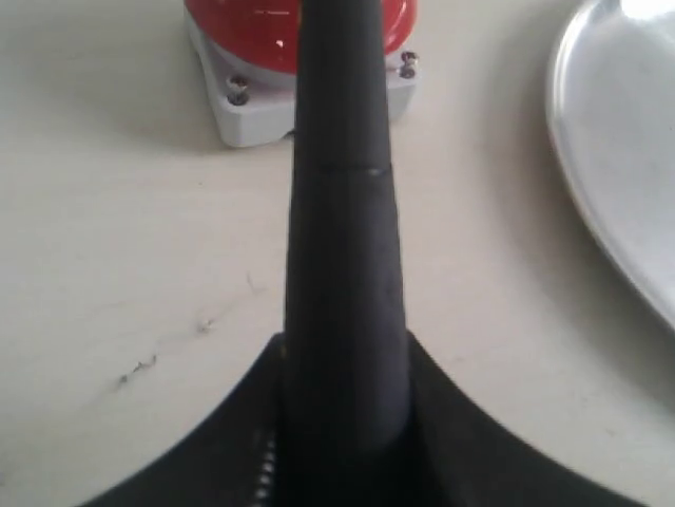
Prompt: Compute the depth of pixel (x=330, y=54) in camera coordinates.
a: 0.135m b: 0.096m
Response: b

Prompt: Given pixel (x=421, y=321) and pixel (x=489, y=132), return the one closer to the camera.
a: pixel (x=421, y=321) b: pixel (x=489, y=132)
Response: a

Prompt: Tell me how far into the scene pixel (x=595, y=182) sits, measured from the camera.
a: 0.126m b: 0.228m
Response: b

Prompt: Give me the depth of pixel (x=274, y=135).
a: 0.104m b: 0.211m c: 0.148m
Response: b

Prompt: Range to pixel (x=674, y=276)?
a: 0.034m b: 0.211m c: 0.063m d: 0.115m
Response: b

